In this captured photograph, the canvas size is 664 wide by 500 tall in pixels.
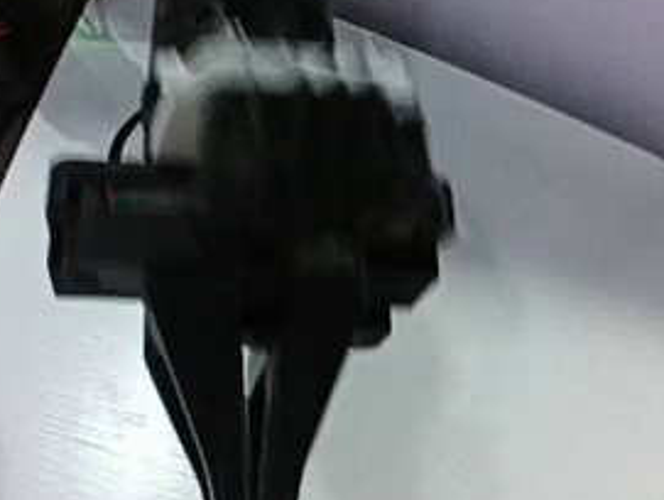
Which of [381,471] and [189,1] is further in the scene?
[381,471]

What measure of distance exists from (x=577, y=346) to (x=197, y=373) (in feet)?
1.71

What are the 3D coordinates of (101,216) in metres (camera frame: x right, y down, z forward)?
(-0.052, -0.007, 0.186)

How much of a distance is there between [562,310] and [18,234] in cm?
42.7

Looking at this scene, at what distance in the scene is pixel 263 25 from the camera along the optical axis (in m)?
0.22

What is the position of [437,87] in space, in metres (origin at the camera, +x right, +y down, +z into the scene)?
(0.100, -0.155, 0.786)

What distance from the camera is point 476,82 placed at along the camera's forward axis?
0.82 m

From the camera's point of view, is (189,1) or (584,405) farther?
(584,405)

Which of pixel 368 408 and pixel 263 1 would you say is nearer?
pixel 263 1

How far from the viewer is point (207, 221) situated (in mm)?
192

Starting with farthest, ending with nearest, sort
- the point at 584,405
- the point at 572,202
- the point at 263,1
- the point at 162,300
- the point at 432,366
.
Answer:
1. the point at 572,202
2. the point at 584,405
3. the point at 432,366
4. the point at 263,1
5. the point at 162,300

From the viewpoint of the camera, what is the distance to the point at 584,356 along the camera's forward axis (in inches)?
25.71

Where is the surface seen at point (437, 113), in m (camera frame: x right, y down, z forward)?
(0.096, -0.124, 0.758)

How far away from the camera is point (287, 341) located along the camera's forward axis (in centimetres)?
19.4

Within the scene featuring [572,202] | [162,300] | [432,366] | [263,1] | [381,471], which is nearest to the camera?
[162,300]

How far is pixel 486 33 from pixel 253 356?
2.332 feet

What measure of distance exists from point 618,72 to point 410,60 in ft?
0.83

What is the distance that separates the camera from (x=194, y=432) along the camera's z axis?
18.6cm

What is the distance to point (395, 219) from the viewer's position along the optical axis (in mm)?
207

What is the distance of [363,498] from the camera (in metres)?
0.50

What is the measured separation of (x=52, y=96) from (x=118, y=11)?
0.11 metres

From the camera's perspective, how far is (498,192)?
73.0 centimetres

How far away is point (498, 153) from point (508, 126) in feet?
0.16
